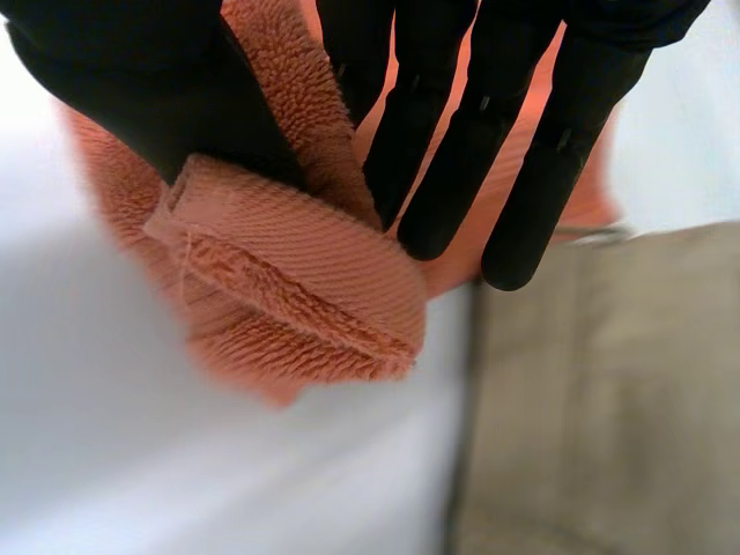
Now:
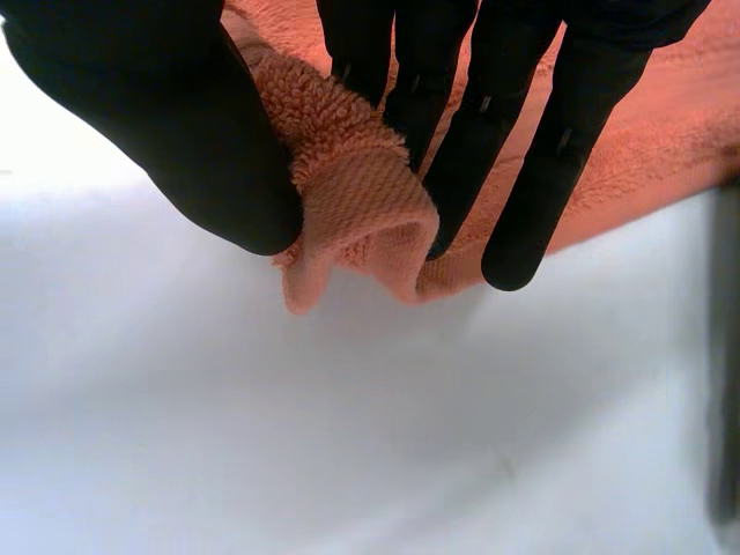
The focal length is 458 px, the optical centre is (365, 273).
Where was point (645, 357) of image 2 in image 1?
[387, 462]
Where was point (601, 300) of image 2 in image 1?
[347, 406]
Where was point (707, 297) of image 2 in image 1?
[449, 399]
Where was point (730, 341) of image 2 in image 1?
[465, 441]
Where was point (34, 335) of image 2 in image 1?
out of view
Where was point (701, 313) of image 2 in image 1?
[443, 415]
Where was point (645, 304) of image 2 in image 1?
[391, 408]
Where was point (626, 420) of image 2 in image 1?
[362, 528]
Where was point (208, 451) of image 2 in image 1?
out of view
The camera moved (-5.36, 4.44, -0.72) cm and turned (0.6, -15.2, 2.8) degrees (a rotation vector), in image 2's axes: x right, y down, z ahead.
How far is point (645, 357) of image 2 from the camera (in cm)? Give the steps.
Match in image 1: (387, 462)
Lens distortion: small
Corrected for the turn = (387, 462) rotated by (-0.6, 15.2, -2.8) degrees = (524, 473)
Parallax in x = 524 − 645 = -121 px
Pixels from centre = 524 − 365 = 159 px
Depth = (focal length × move right − pixels from centre × move ahead) / parallax = (458 × (-5.36) − 159 × (-0.72)) / (-121) = (-2454.88 − (-114.48)) / (-121) = -2340.4 / (-121) = 19.3 cm
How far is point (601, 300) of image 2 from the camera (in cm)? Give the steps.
Match in image 1: (347, 406)
Lens distortion: small
Corrected for the turn = (347, 406) rotated by (-0.6, 15.2, -2.8) degrees = (477, 413)
Parallax in x = 477 − 601 = -124 px
Pixels from centre = 477 − 365 = 112 px
Depth = (focal length × move right − pixels from centre × move ahead) / parallax = (458 × (-5.36) − 112 × (-0.72)) / (-124) = (-2454.88 − (-80.64)) / (-124) = -2374.24 / (-124) = 19.1 cm
